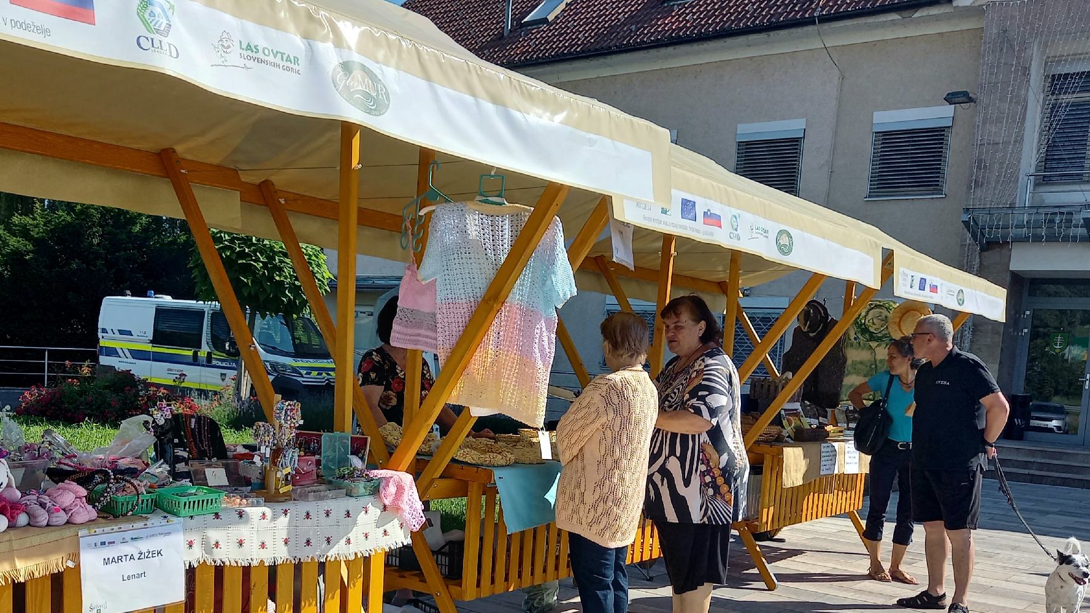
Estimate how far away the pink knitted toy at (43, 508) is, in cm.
268.9
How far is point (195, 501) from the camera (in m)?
2.98
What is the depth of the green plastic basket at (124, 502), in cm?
288.3
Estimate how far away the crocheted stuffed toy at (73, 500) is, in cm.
276.8
